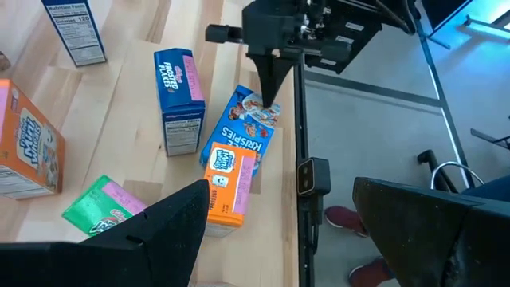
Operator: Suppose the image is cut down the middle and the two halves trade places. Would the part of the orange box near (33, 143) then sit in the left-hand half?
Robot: no
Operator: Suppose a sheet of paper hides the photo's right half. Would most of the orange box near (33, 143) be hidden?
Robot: no
